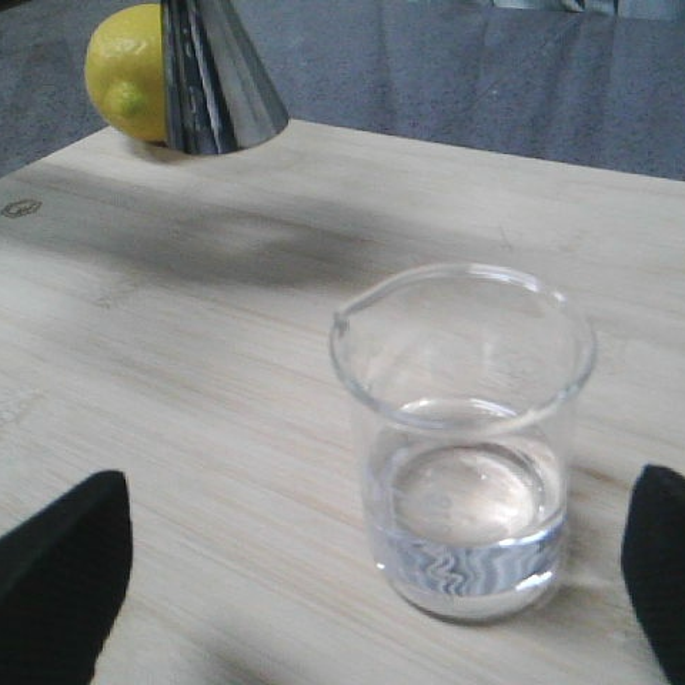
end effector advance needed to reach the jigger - 13.8 cm
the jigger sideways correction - Left: 5.2 cm
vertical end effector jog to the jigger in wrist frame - Up: 5.8 cm
